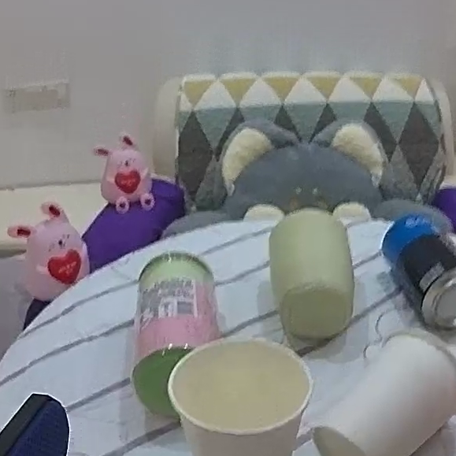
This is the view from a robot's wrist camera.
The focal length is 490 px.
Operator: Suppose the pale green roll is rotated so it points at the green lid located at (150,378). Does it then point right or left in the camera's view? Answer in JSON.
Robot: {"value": "left"}
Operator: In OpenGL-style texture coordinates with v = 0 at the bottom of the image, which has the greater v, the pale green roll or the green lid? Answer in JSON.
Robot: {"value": "the pale green roll"}
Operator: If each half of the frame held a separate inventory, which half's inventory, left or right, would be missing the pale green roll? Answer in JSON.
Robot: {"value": "left"}
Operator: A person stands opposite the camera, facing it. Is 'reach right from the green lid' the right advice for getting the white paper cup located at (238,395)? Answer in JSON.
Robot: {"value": "no"}
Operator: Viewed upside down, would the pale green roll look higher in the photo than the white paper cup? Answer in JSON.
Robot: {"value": "no"}
